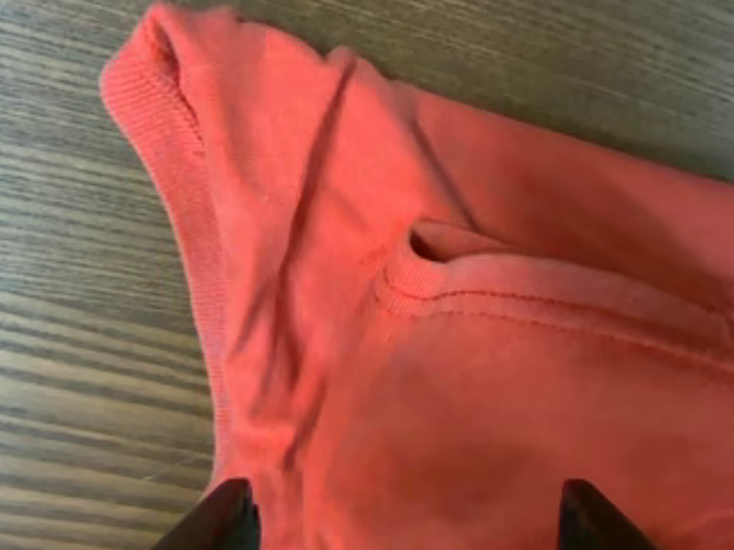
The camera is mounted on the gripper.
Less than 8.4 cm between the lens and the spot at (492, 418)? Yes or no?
No.
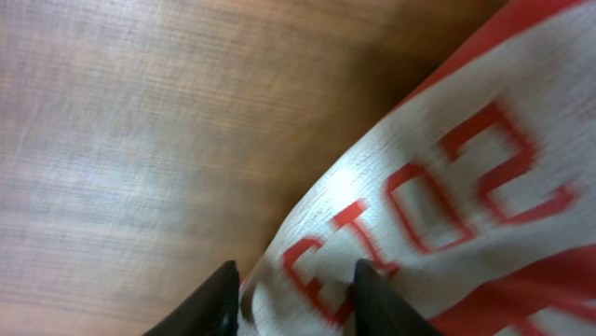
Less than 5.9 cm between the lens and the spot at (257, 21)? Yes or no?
No.
